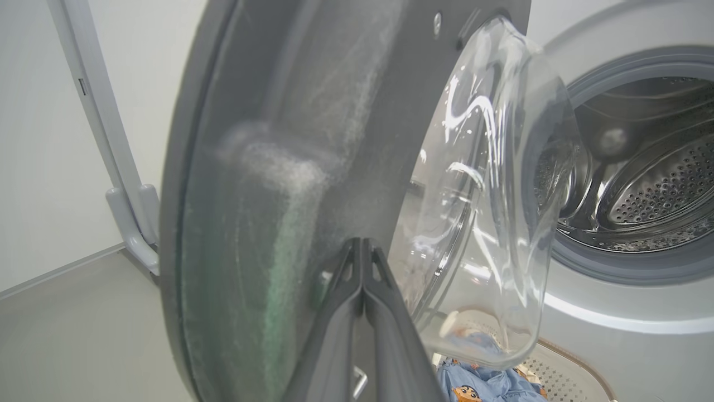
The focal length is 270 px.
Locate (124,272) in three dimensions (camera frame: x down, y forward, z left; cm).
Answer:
(16.4, 75.0, 64.9)

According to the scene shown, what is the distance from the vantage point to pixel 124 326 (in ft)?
2.021

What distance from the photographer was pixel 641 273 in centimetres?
40.5

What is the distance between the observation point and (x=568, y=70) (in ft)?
1.202

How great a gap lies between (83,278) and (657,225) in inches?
57.49

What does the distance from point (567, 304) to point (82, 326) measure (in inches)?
40.12

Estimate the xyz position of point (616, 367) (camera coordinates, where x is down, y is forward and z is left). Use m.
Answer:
(0.270, 0.456, -0.460)

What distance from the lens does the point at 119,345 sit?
0.576 meters

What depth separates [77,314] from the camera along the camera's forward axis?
0.622m

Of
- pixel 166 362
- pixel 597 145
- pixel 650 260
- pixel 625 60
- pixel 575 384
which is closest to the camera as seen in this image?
pixel 625 60

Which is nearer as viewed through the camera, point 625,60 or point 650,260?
point 625,60

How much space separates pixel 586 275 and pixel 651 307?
0.330 feet

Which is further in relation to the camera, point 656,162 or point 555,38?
point 656,162

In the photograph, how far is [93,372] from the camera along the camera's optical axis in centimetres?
52.0

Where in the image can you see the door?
(313, 140)

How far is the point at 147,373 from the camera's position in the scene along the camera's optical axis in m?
0.540

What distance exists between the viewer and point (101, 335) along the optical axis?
1.931 ft

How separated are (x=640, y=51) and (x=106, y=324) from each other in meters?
1.080
